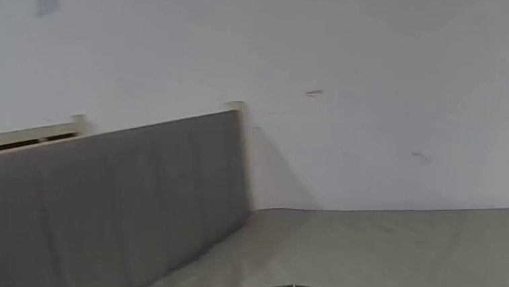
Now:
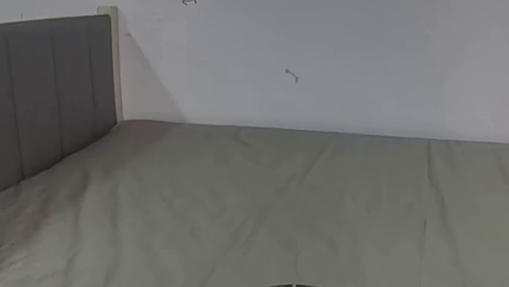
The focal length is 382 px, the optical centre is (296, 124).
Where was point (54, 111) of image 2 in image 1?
[197, 205]
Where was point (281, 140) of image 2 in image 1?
[416, 221]
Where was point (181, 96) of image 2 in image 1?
[313, 183]
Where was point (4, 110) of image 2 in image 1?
[153, 208]
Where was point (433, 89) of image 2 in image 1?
out of view
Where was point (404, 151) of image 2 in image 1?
out of view
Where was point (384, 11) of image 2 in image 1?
[501, 85]
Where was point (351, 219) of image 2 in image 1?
out of view
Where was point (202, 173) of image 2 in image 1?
[348, 260]
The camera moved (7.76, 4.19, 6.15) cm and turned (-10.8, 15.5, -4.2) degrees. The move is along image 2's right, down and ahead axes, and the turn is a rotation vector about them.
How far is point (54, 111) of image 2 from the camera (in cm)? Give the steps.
In image 1: (197, 205)
Lens distortion: too large to triangulate
Estimated depth ≈ 85.8 cm
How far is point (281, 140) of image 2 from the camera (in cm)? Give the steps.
In image 1: (416, 221)
Lens distortion: too large to triangulate
Estimated depth ≈ 108.9 cm
